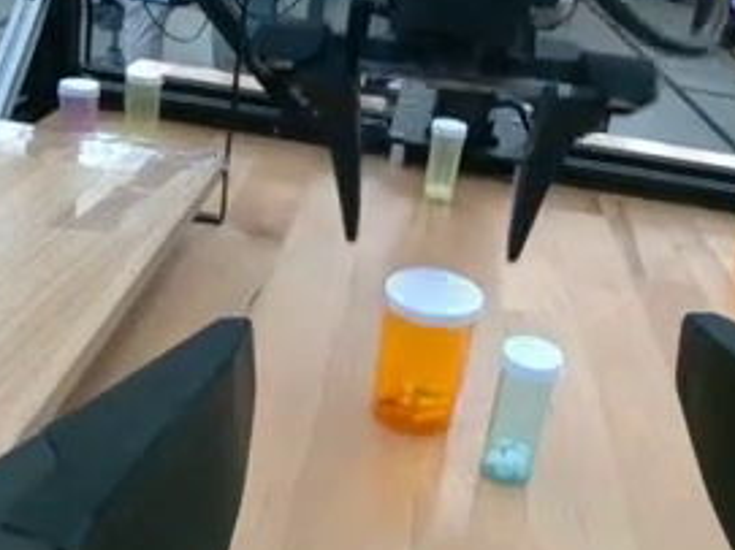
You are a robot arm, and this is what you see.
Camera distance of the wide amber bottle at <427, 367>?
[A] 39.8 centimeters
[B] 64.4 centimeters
A
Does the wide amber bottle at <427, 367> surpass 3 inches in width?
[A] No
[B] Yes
A
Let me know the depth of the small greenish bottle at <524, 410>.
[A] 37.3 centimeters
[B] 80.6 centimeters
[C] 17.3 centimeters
A
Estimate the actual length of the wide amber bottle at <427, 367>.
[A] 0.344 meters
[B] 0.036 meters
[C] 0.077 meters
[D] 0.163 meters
C
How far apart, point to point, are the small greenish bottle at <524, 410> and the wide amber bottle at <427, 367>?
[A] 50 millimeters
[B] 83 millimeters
A
